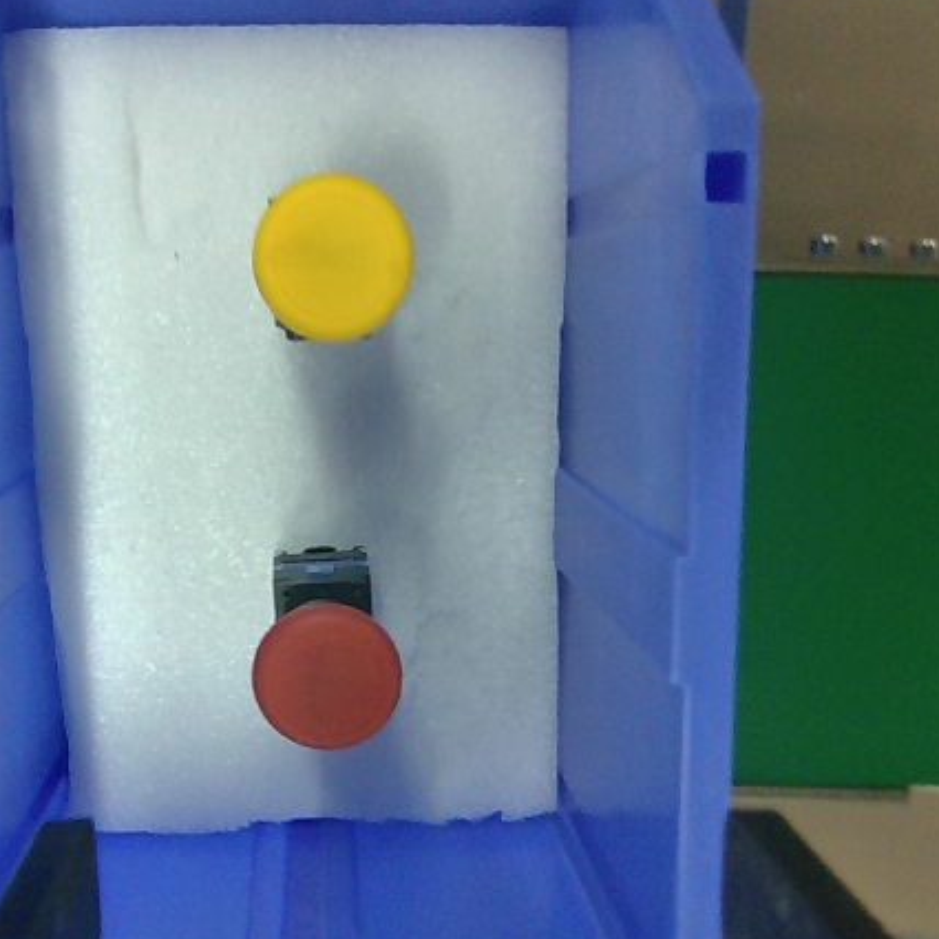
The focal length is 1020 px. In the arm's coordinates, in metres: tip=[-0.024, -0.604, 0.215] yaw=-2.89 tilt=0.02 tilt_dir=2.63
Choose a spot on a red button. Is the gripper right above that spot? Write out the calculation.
Red button: at (328, 672)
Going straight down, the gripper lands at: (369, 652)
Error right in the image: about -0.010 m
Error up in the image: about -0.005 m
Image right, in the arm's axes = (cos(yaw), sin(yaw)) = (cos(-2.89), sin(-2.89)) = (-0.969, -0.249)
Image up, in the arm's axes = (-sin(yaw), cos(yaw)) = (0.249, -0.969)
Move = error right * image right + error up * image up = -0.010 * (-0.969, -0.249) + (-0.005) * (0.249, -0.969) = (0.008, 0.007) m
Goal = tip + move = (-0.024, -0.604) + (0.008, 0.007) = (-0.016, -0.597) m
Distance to move = sqrt(0.008^2 + 0.007^2) = 0.011 m
Lined up (within 0.02 m)? 0.011 < 0.02, so yes
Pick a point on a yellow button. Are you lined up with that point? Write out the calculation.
Yellow button: at (332, 248)
Going straight down, the gripper lands at: (369, 652)
Error right in the image: about -0.007 m
Error up in the image: about 0.100 m
Image right, in the arm's axes = (cos(yaw), sin(yaw)) = (cos(-2.89), sin(-2.89)) = (-0.969, -0.249)
Image up, in the arm's axes = (-sin(yaw), cos(yaw)) = (0.249, -0.969)
Move = error right * image right + error up * image up = -0.007 * (-0.969, -0.249) + 0.100 * (0.249, -0.969) = (0.032, -0.095) m
Goal = tip + move = (-0.024, -0.604) + (0.032, -0.095) = (0.008, -0.699) m
Distance to move = sqrt(0.032^2 + (-0.095)^2) = 0.100 m
Lined up (within 0.02 m)? 0.100 >= 0.02, so no
